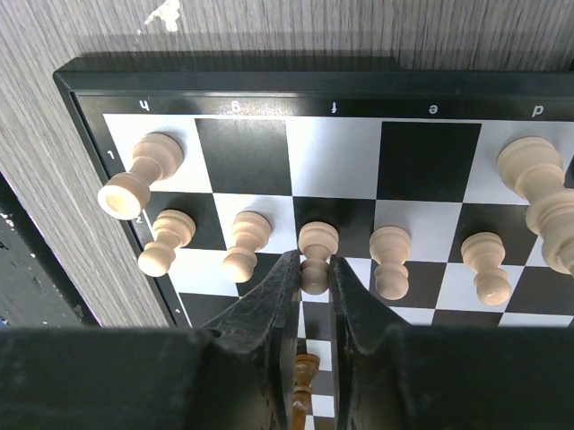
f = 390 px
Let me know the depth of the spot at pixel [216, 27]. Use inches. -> 5.1
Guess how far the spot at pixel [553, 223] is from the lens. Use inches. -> 3.6
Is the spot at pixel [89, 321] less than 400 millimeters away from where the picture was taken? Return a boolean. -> True
